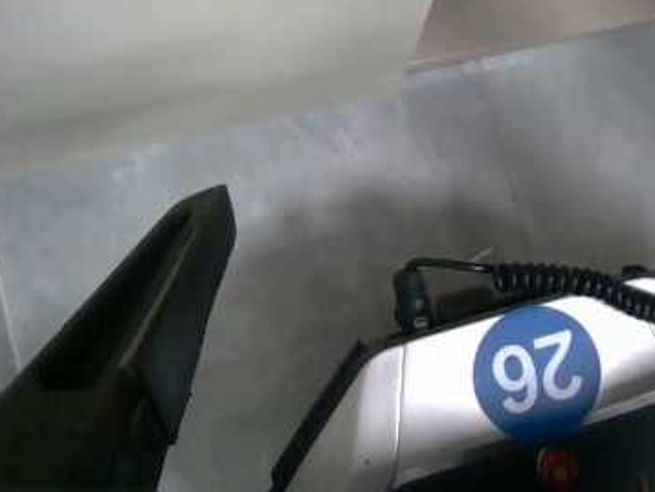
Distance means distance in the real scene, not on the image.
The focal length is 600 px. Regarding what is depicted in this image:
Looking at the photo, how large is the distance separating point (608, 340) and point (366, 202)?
1.041 feet

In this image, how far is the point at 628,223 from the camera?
2.243 ft

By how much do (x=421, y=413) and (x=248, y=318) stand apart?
0.282 m

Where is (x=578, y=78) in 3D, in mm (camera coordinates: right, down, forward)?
(303, -203, 684)

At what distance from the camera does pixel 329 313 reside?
67.1 cm

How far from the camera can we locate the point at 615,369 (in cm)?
43.4

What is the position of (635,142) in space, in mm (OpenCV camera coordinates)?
(376, -127, 686)

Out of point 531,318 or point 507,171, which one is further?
point 507,171

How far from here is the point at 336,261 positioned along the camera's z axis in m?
0.672

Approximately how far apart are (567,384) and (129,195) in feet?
1.568

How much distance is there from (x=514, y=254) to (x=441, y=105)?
19.2 cm

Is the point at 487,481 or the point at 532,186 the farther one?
the point at 532,186

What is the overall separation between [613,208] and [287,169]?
0.389m

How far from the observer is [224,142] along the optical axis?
2.200 ft

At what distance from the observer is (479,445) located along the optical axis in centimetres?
43.4

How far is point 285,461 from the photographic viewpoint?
1.497ft

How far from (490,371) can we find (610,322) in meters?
0.100

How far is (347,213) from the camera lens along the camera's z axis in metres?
0.673

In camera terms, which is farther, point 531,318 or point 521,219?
point 521,219

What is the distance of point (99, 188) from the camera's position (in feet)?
2.190

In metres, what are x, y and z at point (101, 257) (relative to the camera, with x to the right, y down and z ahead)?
(-0.231, 0.012, 0.665)
